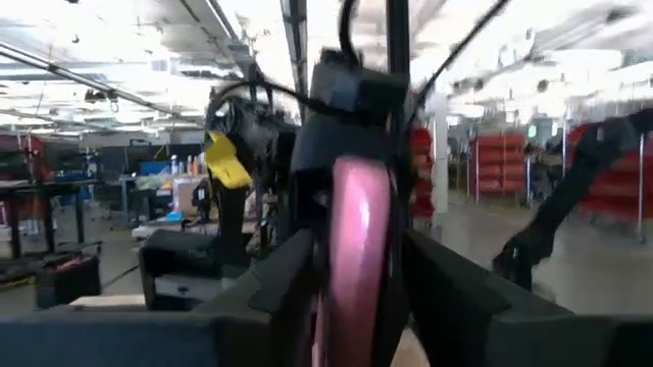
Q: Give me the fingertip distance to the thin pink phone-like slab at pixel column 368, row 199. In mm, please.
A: 24mm
